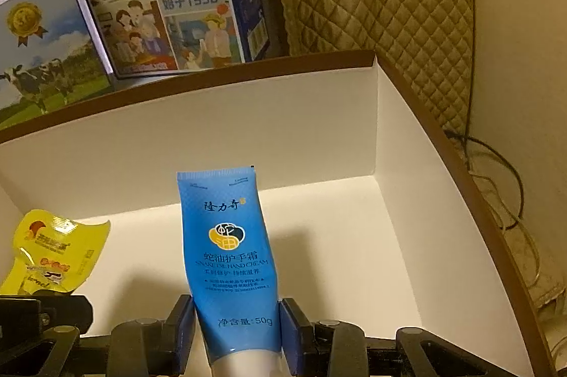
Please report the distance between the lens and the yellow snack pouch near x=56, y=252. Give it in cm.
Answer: 18.9 cm
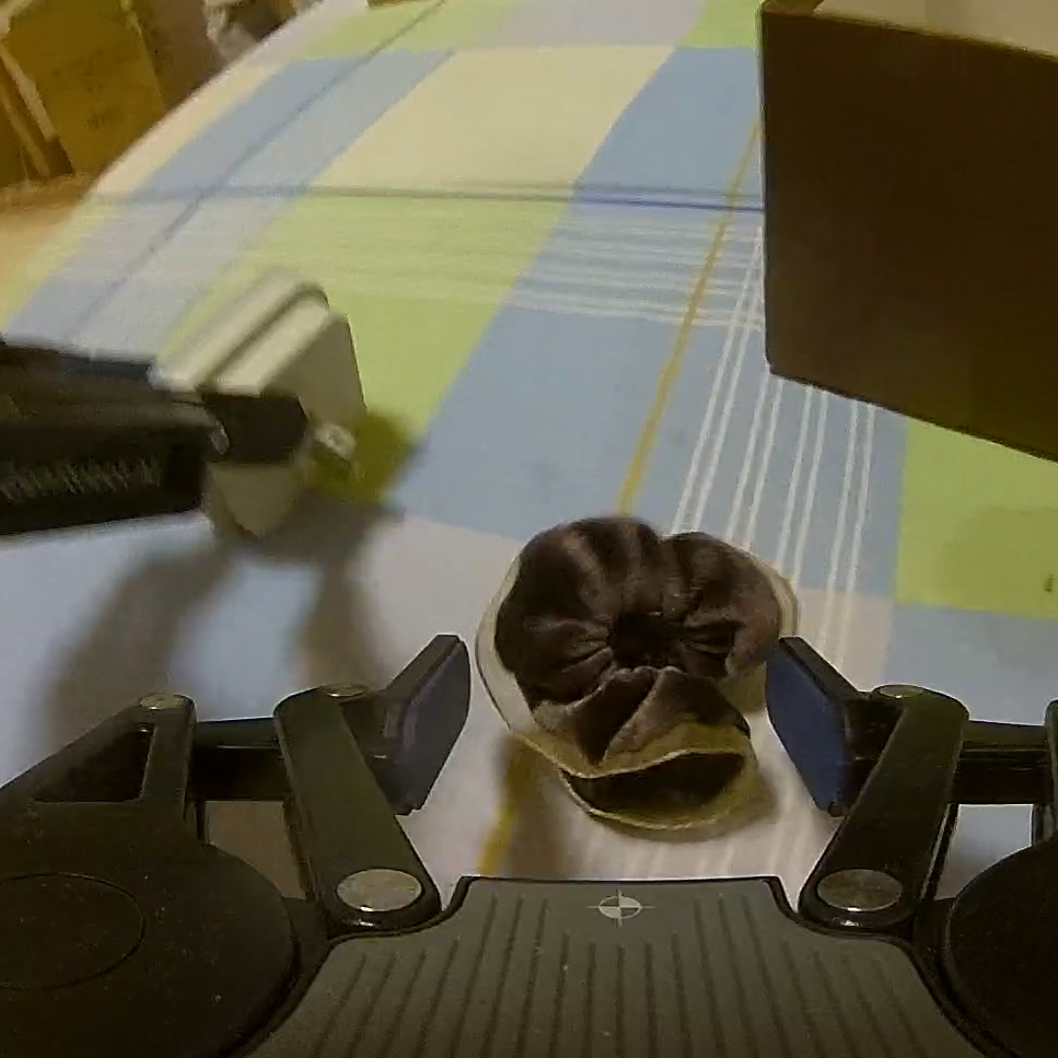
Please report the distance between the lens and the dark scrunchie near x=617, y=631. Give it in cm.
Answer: 13.9 cm
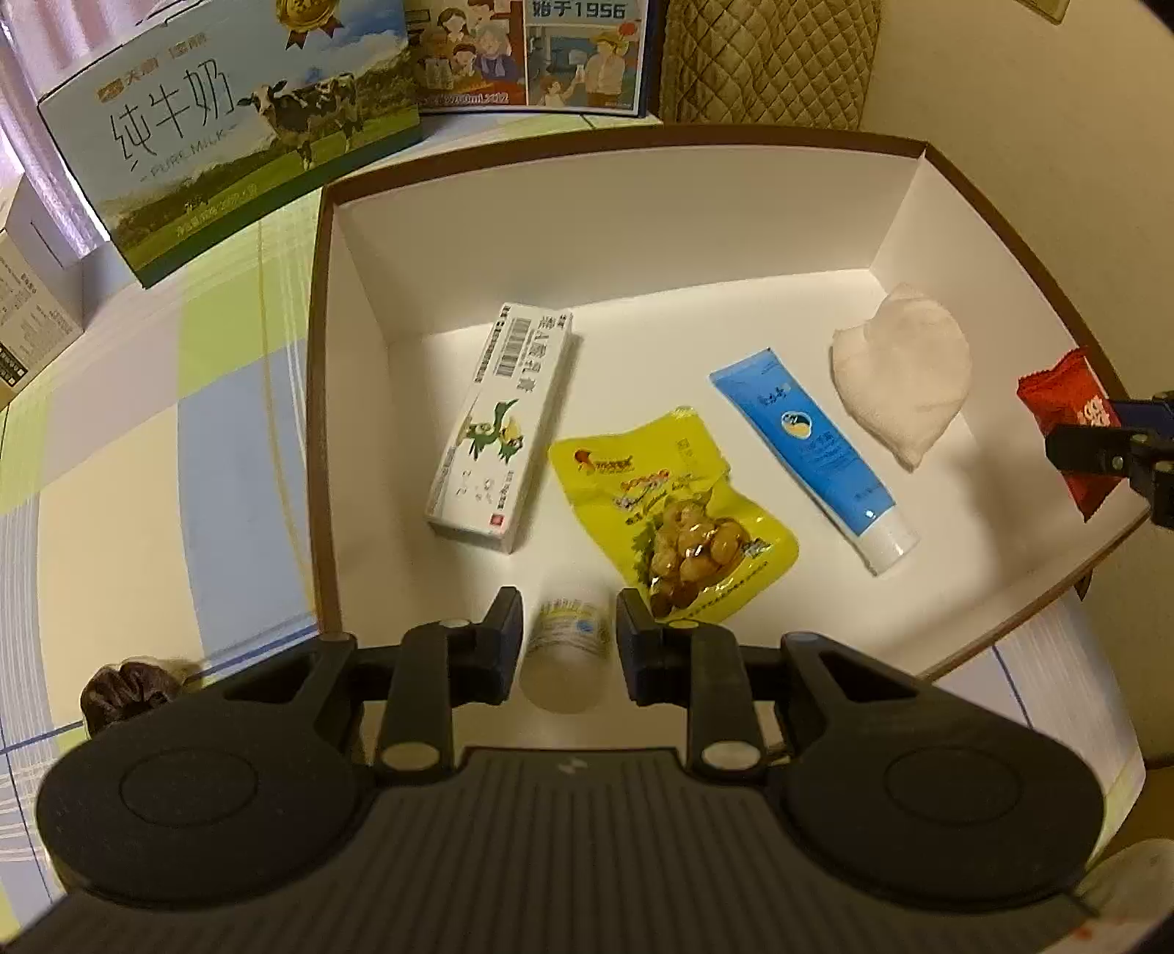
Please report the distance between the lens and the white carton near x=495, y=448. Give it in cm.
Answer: 24.4 cm
